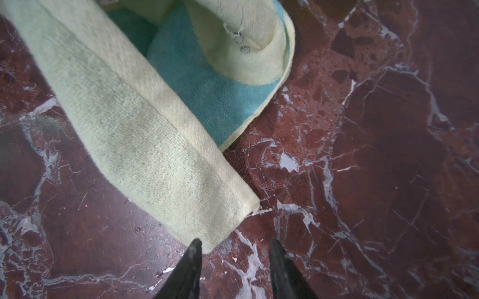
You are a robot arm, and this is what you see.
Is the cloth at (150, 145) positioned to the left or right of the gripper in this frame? Left
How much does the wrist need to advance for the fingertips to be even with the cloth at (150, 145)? ~3.6 centimetres
